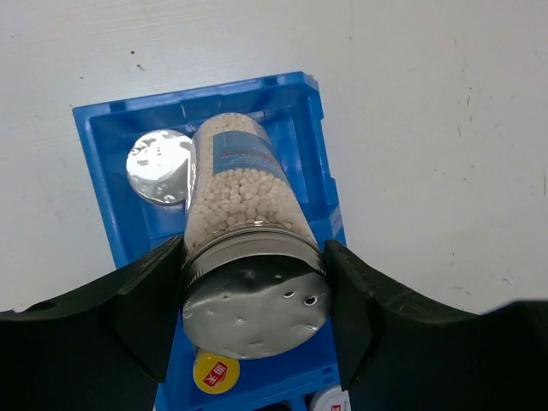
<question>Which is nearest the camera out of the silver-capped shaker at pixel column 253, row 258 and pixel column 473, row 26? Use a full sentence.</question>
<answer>In the comparison between the silver-capped shaker at pixel column 253, row 258 and pixel column 473, row 26, the closer to the camera is the silver-capped shaker at pixel column 253, row 258.</answer>
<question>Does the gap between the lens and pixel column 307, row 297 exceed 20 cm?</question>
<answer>no</answer>
